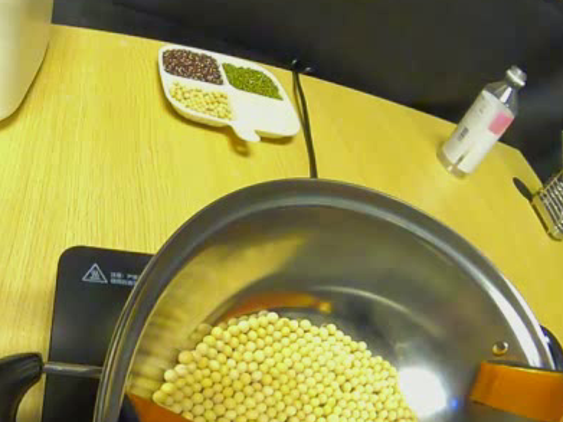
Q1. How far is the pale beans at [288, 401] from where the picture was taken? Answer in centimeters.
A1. 20.6

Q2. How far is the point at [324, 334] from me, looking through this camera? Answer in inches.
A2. 9.7

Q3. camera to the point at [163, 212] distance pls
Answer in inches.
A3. 13.4

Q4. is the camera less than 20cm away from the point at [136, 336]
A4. Yep

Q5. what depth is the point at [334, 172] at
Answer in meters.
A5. 0.488

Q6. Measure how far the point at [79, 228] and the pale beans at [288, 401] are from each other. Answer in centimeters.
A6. 19.4

